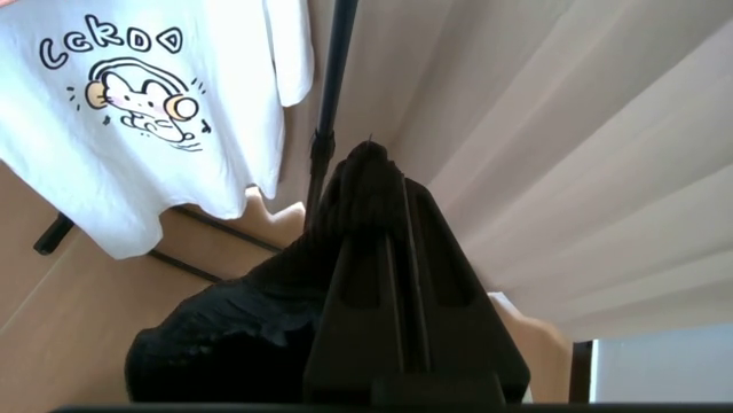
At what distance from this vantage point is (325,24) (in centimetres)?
55.3

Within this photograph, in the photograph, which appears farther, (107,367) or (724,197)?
(107,367)

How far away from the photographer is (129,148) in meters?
0.652

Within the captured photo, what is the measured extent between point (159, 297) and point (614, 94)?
1204 millimetres

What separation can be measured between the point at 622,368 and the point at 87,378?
1.513m

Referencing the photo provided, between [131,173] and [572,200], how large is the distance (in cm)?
83.3

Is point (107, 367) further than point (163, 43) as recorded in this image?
Yes

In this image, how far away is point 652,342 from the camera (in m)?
1.022

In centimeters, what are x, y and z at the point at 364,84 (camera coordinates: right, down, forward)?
(0.2, -20.3, 63.3)

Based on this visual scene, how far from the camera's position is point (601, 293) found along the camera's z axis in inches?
38.35

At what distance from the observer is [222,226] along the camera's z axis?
1.221 meters

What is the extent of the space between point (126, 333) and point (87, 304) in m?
0.144

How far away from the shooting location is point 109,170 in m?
0.616

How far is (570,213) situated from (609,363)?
711mm

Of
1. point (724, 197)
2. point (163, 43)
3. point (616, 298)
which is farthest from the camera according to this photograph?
point (616, 298)

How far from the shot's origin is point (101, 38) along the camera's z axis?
447mm

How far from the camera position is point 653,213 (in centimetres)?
65.4

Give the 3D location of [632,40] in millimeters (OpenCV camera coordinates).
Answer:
(319, -192, 433)

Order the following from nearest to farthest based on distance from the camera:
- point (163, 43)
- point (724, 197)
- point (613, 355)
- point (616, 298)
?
point (163, 43) → point (724, 197) → point (616, 298) → point (613, 355)

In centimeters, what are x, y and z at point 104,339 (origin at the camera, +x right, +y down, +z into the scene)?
(-72.4, 38.1, 102.0)

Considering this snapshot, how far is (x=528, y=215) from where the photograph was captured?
0.776m

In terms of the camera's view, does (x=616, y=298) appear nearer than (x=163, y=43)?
No

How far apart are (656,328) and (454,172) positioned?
30.30 inches
